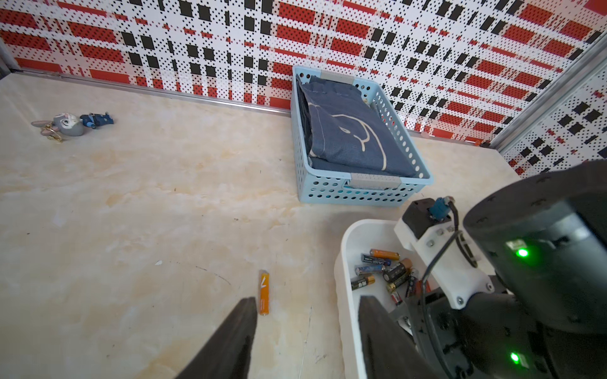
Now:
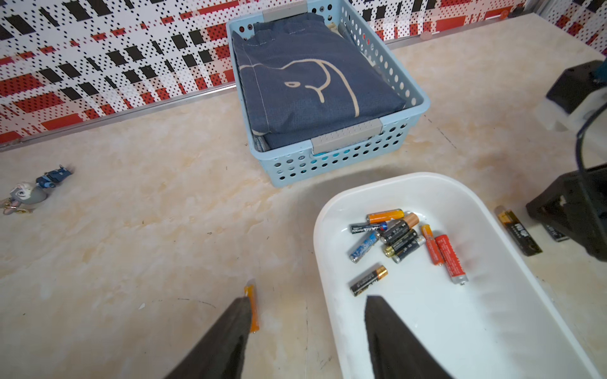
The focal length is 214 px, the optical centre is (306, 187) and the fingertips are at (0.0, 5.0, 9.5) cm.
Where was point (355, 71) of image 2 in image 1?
[385, 138]
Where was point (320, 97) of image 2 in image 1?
[362, 146]
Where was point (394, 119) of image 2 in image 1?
[408, 181]
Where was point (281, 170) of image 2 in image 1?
[314, 188]
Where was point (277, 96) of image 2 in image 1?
[333, 133]
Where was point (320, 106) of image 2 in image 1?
[361, 152]
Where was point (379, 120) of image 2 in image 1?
[399, 178]
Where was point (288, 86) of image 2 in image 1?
[342, 130]
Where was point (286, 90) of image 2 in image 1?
[340, 132]
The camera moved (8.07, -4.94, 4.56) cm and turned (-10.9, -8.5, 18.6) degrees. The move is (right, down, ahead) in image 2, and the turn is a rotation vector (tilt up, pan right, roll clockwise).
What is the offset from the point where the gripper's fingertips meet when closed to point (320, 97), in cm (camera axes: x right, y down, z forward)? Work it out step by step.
In image 1: (362, 146)
Lens distortion: small
Without the rotation = (362, 146) rotated by (10.9, 8.5, -18.6) degrees = (377, 76)
Shift in x = 377 - 320 = 57 px
Pixels from centre = 377 - 306 = 71 px
Depth = (focal length * move right - pixels from centre * move ahead) / shift = (214 * 8.07 - 71 * 4.56) / 57 = (1726.98 - 323.76) / 57 = 1403.22 / 57 = 24.6 cm
Right of the camera: about 1.5 cm
Down from the camera: about -9.8 cm
Offset = (right, down, depth) - fingertips = (1.5, -9.8, 24.6) - (0.0, 5.0, 9.5) = (1.5, -14.8, 15.1) cm
Would closing now pinch that exact spot? no
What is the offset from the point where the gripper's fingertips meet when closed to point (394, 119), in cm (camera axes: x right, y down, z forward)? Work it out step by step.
In image 1: (408, 181)
Lens distortion: small
Without the rotation = (408, 181) rotated by (10.9, 8.5, -18.6) degrees = (440, 95)
Shift in x = 440 - 394 = 46 px
Pixels from centre = 440 - 306 = 134 px
Depth = (focal length * move right - pixels from centre * move ahead) / shift = (214 * 8.07 - 134 * 4.56) / 46 = (1726.98 - 611.04) / 46 = 1115.94 / 46 = 24.3 cm
Right of the camera: about 9.9 cm
Down from the camera: about -7.2 cm
Offset = (right, down, depth) - fingertips = (9.9, -7.2, 24.3) - (0.0, 5.0, 9.5) = (9.9, -12.2, 14.8) cm
Would closing now pinch that exact spot? no
